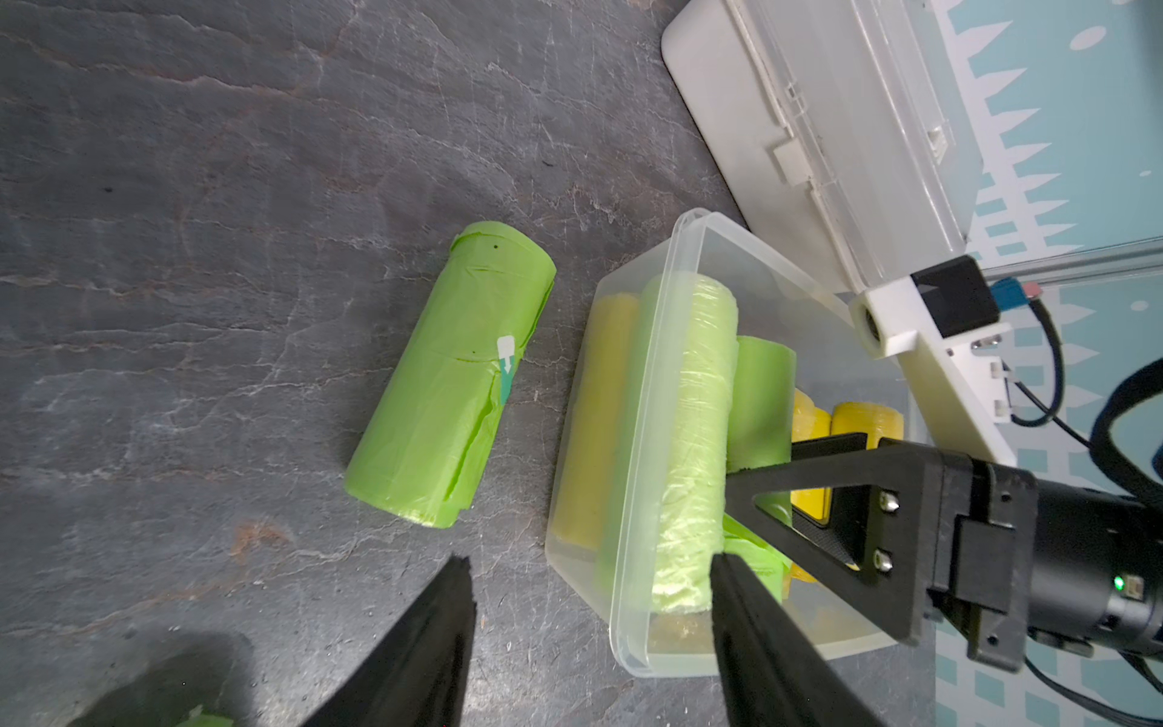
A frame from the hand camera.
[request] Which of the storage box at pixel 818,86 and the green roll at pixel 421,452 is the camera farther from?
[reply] storage box
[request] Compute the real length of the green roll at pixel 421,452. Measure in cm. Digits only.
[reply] 12.2
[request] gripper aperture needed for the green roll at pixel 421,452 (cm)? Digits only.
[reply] 4.8
